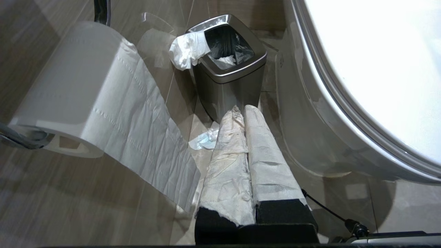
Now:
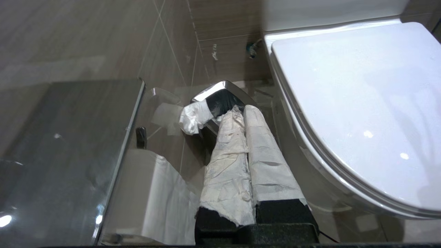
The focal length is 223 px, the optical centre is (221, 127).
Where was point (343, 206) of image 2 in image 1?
[336, 172]
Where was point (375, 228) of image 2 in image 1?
[363, 197]
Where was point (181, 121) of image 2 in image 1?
[171, 50]
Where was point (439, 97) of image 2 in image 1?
out of view
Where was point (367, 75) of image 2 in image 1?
[408, 13]
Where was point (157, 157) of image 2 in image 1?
[123, 41]
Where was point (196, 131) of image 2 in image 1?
[188, 67]
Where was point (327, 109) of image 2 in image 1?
[353, 45]
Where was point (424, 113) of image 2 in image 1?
out of view
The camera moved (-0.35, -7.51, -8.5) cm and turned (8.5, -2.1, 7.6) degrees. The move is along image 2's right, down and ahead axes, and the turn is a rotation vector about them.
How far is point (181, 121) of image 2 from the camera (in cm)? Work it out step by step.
Match in image 1: (171, 50)
Lens distortion: small
Corrected for the turn = (171, 50) rotated by (-8.5, 2.1, -7.6) degrees = (174, 92)
Disparity in y = 92 - 121 = -29 px
Pixels from centre = 92 - 127 = -35 px
Depth = (focal length * move down - pixels from centre * move ahead) / disparity = (223 * (-7.51) - (-35) * (-8.5)) / (-29) = (-1674.73 - 297.5) / (-29) = -1972.23 / (-29) = 68.0 cm
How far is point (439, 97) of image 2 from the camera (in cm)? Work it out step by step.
Match in image 1: out of view, so can't triangulate
Estimated depth: about 45.7 cm
